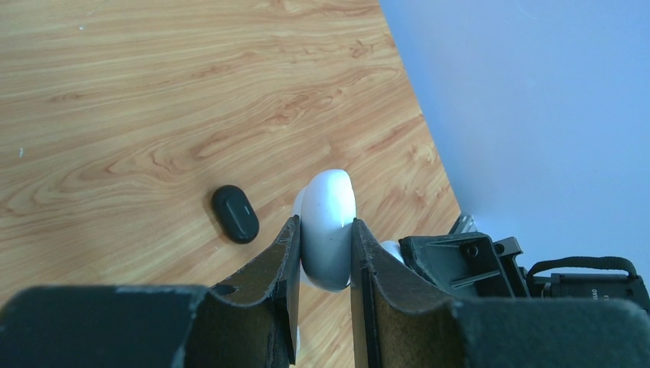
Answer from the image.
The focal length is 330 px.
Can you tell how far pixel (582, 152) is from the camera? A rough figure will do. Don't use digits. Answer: Twenty-five inches
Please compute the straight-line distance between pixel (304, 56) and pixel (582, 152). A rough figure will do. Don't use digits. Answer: Twenty-two inches
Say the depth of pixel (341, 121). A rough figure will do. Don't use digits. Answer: Twenty-one inches
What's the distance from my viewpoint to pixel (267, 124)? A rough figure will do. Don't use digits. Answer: Seventeen inches
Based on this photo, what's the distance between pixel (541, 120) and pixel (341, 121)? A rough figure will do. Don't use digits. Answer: Seventeen inches
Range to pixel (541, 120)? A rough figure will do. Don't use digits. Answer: Twenty-six inches
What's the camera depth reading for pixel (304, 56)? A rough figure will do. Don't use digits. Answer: Twenty inches
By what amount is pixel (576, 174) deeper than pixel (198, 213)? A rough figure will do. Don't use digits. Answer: Thirteen inches
